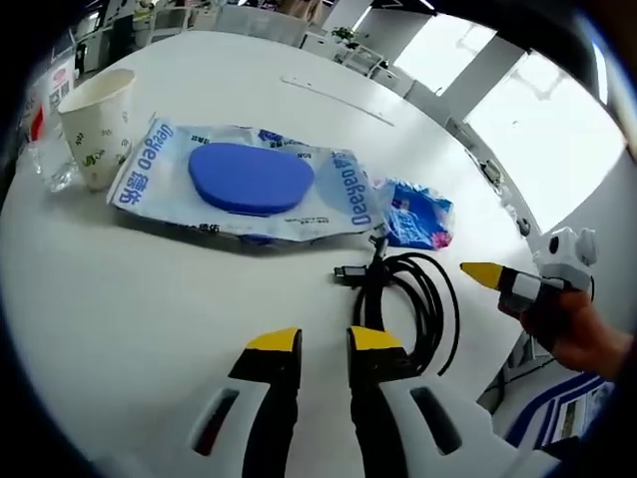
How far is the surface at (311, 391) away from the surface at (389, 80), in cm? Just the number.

372.0

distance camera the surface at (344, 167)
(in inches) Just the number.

7.4

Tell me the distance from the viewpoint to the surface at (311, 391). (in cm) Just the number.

10.7

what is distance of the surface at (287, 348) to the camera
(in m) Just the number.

0.085

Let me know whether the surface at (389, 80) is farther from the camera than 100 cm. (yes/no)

Yes

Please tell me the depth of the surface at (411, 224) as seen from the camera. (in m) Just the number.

0.230

